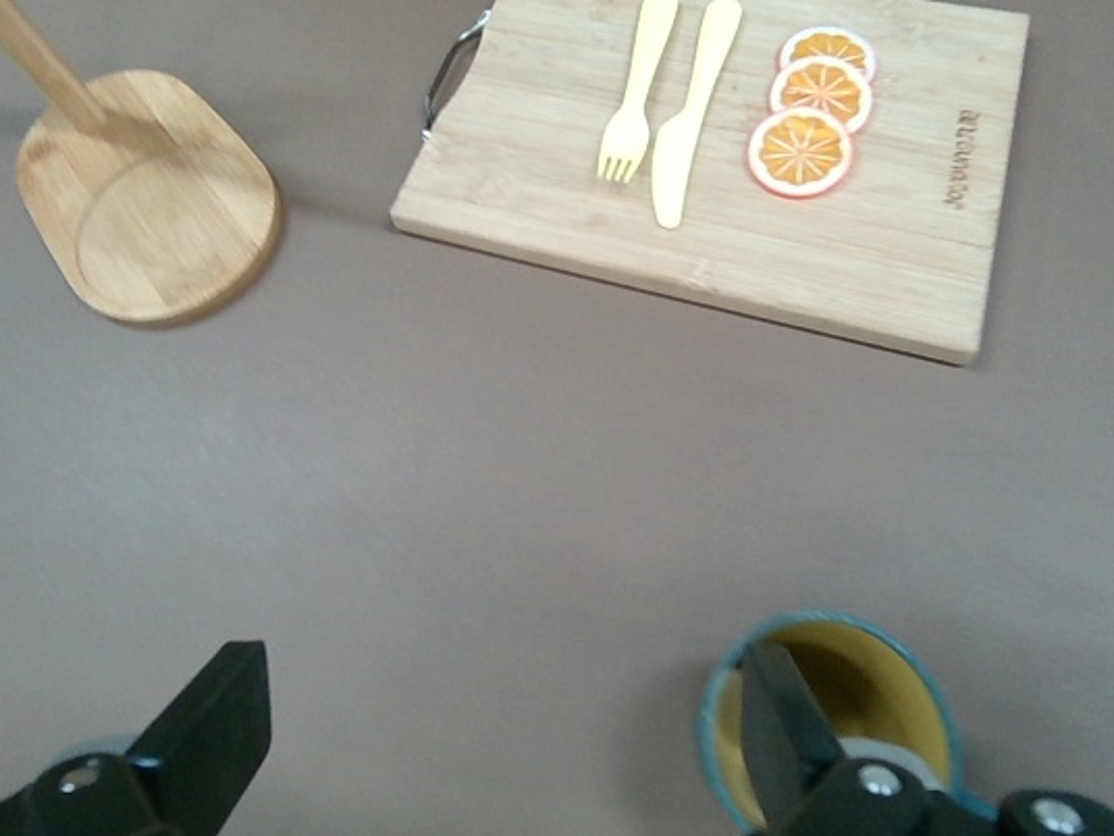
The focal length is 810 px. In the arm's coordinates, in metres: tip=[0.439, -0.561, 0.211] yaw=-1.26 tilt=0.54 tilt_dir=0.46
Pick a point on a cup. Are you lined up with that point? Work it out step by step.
Cup: pixel (861, 691)
Going straight down, the gripper lands at: (580, 732)
Gap right in the picture: about 0.109 m
Gap up in the picture: about 0.010 m
Picture right, in the arm's axes = (cos(yaw), sin(yaw)) = (cos(-1.26), sin(-1.26)) = (0.306, -0.952)
Picture up, in the arm's axes = (-sin(yaw), cos(yaw)) = (0.952, 0.306)
Move = gap right * picture right + gap up * picture up = 0.109 * (0.306, -0.952) + 0.010 * (0.952, 0.306) = (0.043, -0.101) m
Target = tip + move = (0.439, -0.561) + (0.043, -0.101) = (0.482, -0.662) m
Length of the move = sqrt(0.043^2 + (-0.101)^2) = 0.110 m
Lined up (within 0.02 m)? 0.110 >= 0.02, so no
